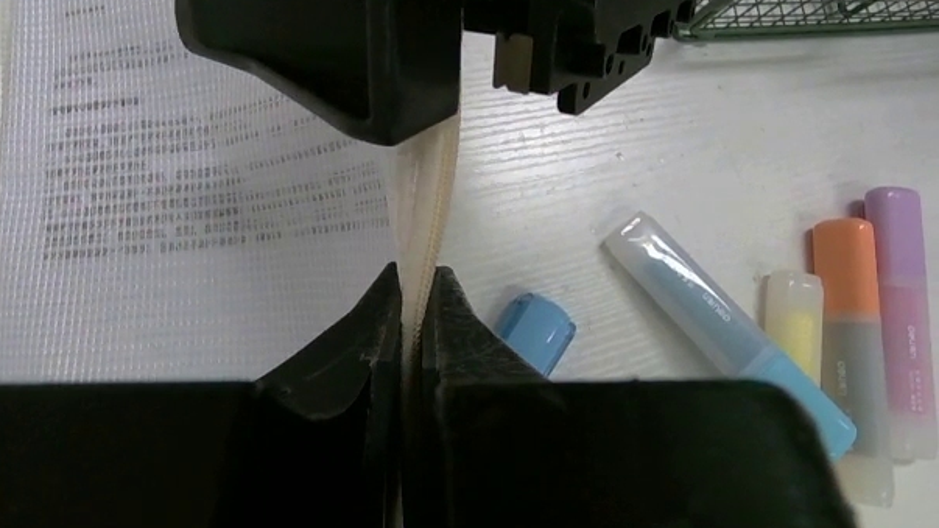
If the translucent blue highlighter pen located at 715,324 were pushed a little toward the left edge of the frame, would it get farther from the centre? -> no
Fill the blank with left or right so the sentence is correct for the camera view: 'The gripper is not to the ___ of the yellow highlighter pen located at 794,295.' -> right
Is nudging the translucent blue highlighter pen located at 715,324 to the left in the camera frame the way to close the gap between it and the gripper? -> yes
